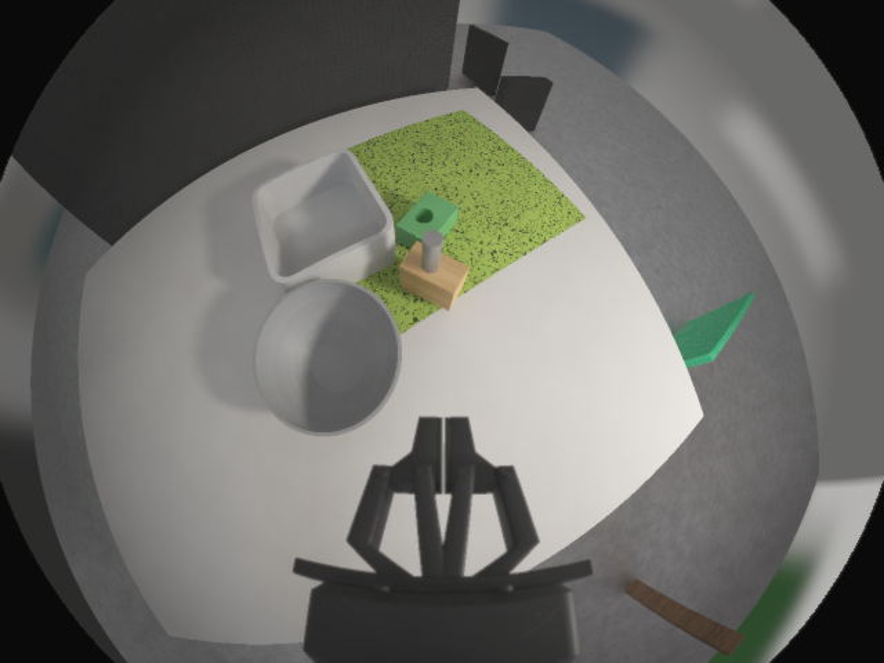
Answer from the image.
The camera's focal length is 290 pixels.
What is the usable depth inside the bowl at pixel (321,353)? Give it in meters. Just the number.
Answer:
0.059
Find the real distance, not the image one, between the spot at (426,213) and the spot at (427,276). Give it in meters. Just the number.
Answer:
0.107
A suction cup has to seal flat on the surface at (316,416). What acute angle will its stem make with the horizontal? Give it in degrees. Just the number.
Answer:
35
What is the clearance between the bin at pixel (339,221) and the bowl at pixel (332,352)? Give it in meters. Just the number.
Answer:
0.007
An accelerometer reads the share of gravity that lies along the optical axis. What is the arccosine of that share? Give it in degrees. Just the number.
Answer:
17
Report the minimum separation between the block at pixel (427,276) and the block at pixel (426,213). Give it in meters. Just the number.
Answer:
0.013
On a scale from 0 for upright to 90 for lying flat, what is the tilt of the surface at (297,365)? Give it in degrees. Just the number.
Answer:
47
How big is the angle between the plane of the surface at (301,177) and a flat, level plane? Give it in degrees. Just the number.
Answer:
90
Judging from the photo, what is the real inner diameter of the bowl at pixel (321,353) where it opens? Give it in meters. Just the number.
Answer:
0.143
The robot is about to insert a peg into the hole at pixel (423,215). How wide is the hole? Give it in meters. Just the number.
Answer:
0.024
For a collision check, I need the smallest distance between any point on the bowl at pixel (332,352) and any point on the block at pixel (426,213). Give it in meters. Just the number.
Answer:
0.095
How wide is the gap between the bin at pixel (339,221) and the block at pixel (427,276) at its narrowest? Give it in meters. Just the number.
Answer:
0.026
